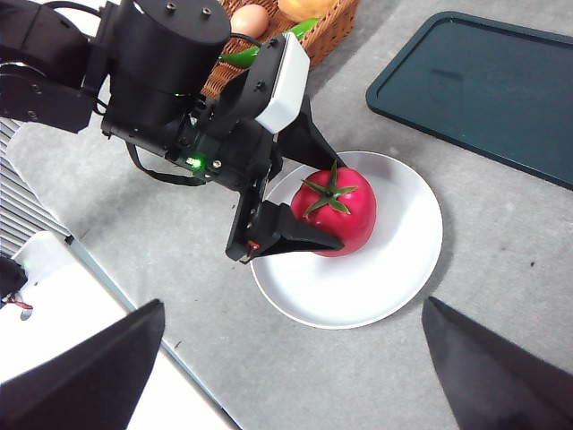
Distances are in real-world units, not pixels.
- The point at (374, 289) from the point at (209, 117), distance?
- approx 0.204 metres
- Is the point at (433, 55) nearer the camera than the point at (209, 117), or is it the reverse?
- The point at (209, 117), by the look of it.
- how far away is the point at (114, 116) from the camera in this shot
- 0.260 metres or so.
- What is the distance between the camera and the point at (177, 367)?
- I'd say 0.395 metres.
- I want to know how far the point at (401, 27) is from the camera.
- Around 0.513 metres.
